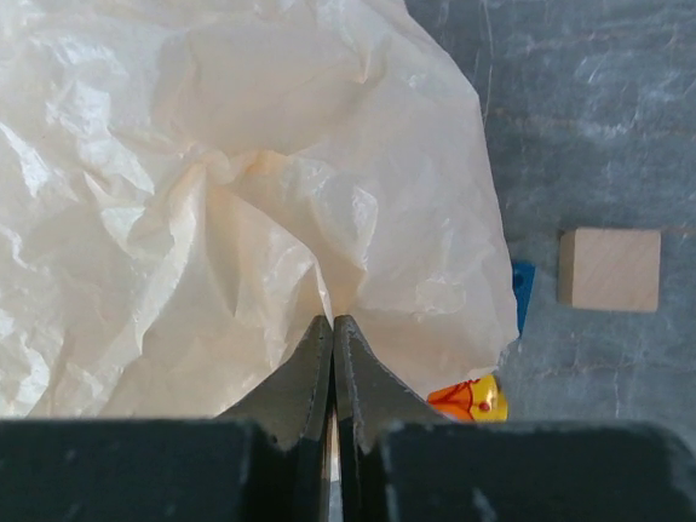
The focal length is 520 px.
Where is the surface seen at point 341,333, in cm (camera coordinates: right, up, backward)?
(-0.1, -1.7, -12.3)

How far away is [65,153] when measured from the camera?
0.573 ft

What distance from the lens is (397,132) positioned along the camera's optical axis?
152mm

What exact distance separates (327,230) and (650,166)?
0.158m

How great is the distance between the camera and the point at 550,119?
0.232 m

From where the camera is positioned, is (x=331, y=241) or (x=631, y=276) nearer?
(x=331, y=241)

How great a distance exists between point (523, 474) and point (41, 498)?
0.029m

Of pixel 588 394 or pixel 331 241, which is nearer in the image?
pixel 331 241

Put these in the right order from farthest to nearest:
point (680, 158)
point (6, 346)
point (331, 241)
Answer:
point (680, 158), point (6, 346), point (331, 241)

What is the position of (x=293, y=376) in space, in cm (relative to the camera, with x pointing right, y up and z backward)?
(-1.0, -2.1, -9.6)

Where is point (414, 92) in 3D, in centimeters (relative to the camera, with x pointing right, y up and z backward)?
(2.0, 5.0, -15.6)

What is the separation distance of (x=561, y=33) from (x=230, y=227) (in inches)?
6.90

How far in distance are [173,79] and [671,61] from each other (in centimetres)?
20.3

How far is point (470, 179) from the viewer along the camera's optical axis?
0.499ft

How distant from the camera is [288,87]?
0.162m

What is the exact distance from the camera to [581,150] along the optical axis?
229 mm

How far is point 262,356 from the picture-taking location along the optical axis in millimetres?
153

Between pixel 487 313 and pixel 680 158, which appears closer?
pixel 487 313

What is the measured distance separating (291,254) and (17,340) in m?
0.106

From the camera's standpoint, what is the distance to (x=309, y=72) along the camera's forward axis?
6.32 inches

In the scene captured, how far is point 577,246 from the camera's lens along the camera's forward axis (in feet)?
0.658

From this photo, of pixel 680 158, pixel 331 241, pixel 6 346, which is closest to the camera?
pixel 331 241

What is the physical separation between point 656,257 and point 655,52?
3.70 inches
